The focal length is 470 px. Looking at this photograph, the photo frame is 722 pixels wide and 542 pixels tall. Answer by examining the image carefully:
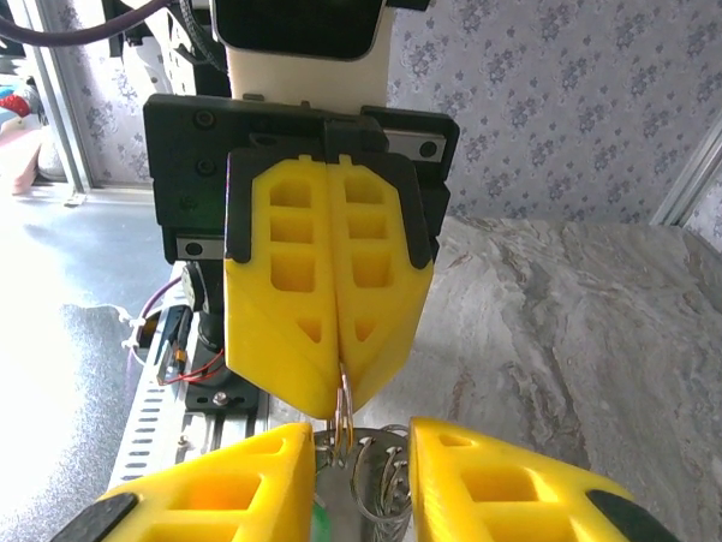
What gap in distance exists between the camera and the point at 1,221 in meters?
0.61

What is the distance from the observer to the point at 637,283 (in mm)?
691

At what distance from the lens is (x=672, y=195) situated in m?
0.86

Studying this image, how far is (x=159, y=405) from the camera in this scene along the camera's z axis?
0.46 meters

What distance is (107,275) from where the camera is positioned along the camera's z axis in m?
0.57

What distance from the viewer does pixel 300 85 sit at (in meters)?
0.15

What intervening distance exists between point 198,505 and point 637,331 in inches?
26.26

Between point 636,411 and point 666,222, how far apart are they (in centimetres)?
52.1

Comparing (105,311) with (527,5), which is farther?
(527,5)

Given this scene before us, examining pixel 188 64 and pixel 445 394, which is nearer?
pixel 188 64

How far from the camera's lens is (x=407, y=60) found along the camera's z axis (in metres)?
0.65

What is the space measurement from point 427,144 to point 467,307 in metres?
0.47

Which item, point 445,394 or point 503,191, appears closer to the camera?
point 445,394

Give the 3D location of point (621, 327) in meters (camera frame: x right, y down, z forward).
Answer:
(0.341, 0.074, 0.614)

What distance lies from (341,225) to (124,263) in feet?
1.84

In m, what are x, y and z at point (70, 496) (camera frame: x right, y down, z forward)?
(-0.240, 0.186, 0.383)

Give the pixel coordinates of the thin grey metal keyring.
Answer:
(342, 397)

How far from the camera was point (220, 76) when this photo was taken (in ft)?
0.84
